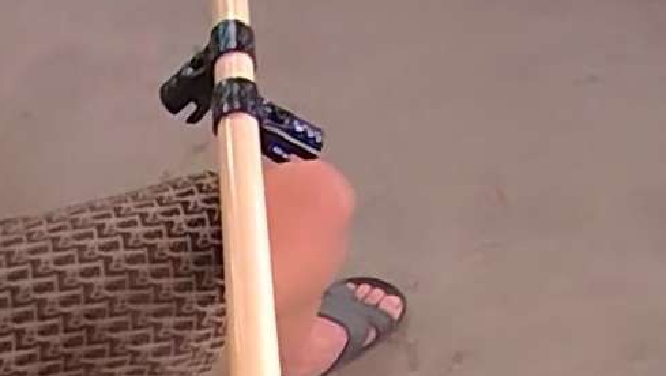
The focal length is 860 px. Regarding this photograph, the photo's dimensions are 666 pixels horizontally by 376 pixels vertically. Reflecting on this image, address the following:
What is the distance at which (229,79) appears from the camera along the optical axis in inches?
22.51

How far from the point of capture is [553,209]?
1.233 metres

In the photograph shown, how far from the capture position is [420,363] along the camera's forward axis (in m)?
1.058

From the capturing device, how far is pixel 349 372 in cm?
101.8

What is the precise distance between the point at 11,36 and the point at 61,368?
4.575ft

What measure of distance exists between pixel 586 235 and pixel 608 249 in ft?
0.111

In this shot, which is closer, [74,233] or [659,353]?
[74,233]

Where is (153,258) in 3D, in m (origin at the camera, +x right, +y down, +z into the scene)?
(-0.107, 0.042, 0.504)

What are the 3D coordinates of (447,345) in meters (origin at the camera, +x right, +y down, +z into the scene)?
(0.145, 0.201, 1.104)

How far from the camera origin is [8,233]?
489mm

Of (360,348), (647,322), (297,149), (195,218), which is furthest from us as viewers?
(647,322)

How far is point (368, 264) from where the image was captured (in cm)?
116.8

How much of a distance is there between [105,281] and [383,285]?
2.036ft

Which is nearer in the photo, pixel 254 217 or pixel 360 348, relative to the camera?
pixel 254 217

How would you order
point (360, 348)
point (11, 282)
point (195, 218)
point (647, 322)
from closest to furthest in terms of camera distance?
point (11, 282) < point (195, 218) < point (360, 348) < point (647, 322)

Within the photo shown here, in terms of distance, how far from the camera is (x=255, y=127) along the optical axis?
55.4 cm

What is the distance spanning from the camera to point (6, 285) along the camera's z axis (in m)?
0.466

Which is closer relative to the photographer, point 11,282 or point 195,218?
point 11,282

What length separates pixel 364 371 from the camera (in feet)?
3.392

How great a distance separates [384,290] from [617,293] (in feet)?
1.059

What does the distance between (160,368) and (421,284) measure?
68.2 cm

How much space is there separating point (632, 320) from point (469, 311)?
8.11 inches

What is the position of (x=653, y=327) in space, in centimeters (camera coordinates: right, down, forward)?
(41.0, 18.1, 113.9)
